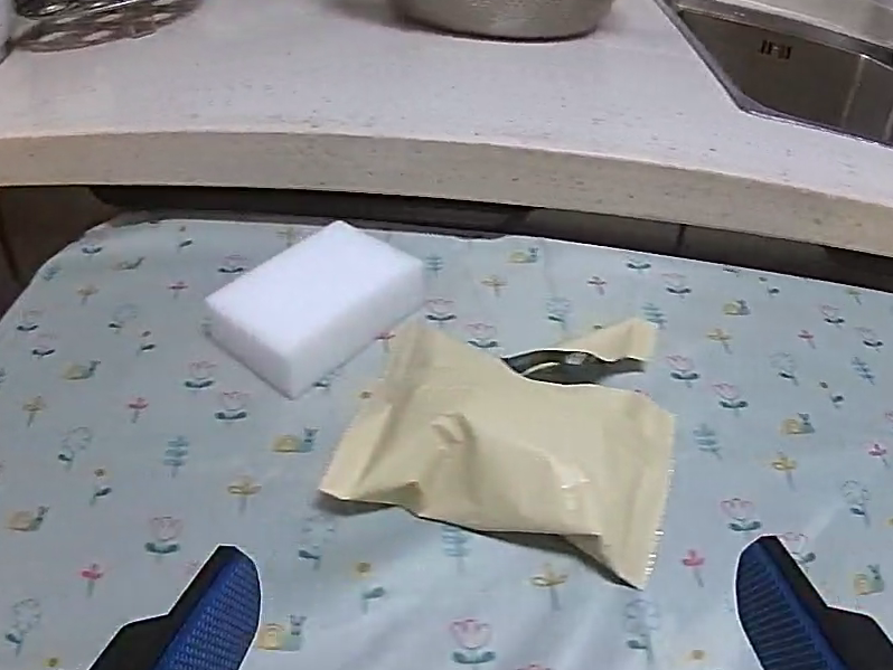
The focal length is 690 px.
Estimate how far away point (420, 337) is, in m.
0.33
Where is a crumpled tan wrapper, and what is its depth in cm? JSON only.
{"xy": [514, 464], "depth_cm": 26.8}
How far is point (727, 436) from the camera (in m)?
0.33
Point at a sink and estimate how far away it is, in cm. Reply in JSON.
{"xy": [881, 88], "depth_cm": 79.6}
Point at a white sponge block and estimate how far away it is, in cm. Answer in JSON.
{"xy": [317, 307], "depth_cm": 33.2}
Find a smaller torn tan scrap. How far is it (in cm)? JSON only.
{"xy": [620, 340], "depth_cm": 33.8}
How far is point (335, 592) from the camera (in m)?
0.25
